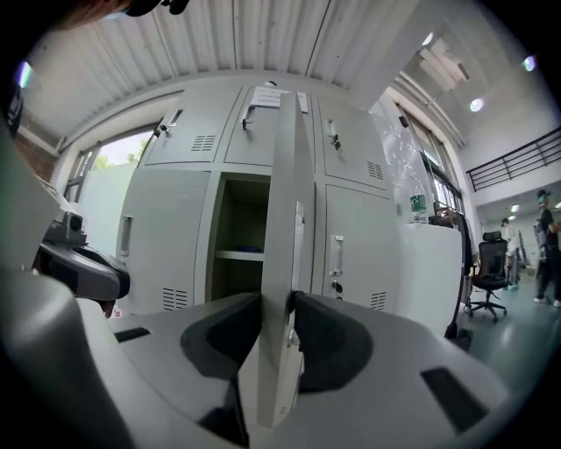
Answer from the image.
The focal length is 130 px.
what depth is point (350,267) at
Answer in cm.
I'd say 32.8 cm.

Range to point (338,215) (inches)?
Estimated at 13.6 in.

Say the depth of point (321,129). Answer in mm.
About 391 mm from the camera.

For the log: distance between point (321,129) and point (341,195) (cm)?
Somewhere around 25.7 cm.

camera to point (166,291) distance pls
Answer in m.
0.251 m, roughly.

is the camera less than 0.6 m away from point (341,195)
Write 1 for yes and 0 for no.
1

